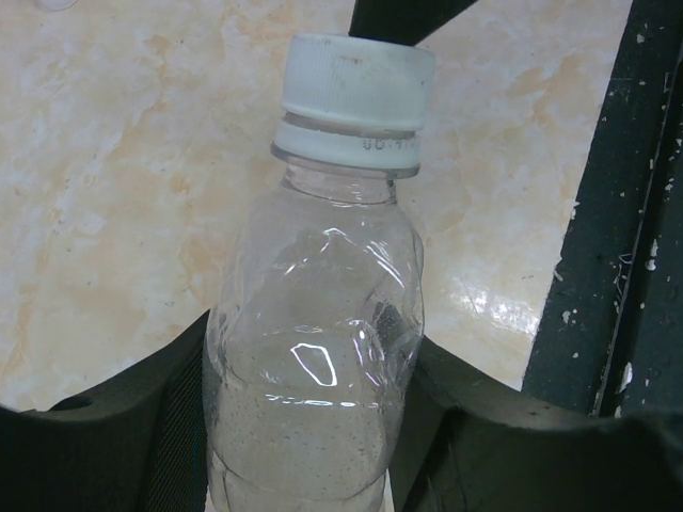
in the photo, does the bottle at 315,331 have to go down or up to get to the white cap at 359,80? up
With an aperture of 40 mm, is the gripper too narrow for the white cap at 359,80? No.
